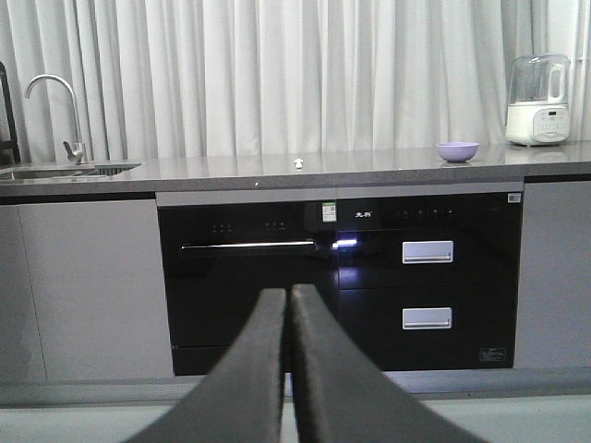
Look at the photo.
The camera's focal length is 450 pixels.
Where in the image do you see the bowl, and how far from the camera (in m)? Write 'not visible' for anything that's not in the picture.
Answer:
(457,152), 1.48 m
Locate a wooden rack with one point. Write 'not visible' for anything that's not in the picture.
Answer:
not visible
Do you have the white blender in sight? Reply YES or NO.
Answer:
YES
